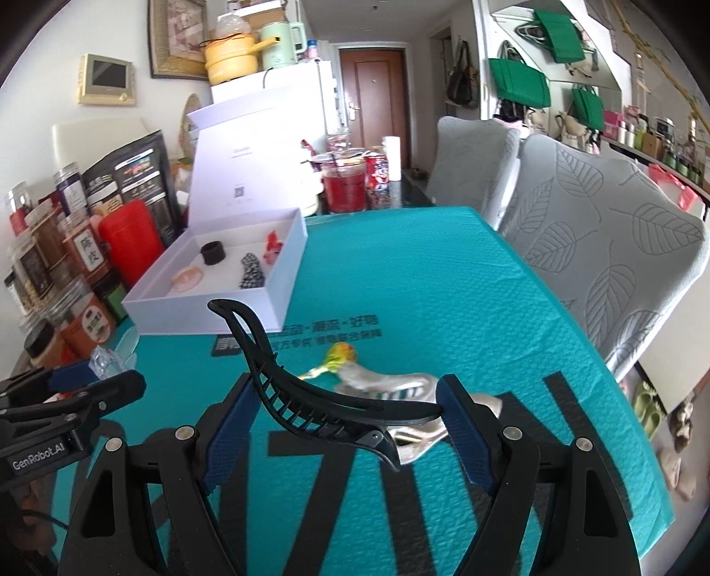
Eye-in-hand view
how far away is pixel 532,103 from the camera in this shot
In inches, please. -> Pixel 532,103 is at a depth of 44.3 inches.
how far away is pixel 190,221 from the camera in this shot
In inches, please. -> Pixel 190,221 is at a depth of 16.8 inches.
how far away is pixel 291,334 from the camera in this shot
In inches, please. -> Pixel 291,334 is at a depth of 11.0 inches.
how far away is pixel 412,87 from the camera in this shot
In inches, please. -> Pixel 412,87 is at a depth of 106.8 inches.
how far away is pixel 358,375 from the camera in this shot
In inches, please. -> Pixel 358,375 is at a depth of 7.6 inches.
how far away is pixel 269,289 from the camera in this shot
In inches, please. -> Pixel 269,289 is at a depth of 10.2 inches.
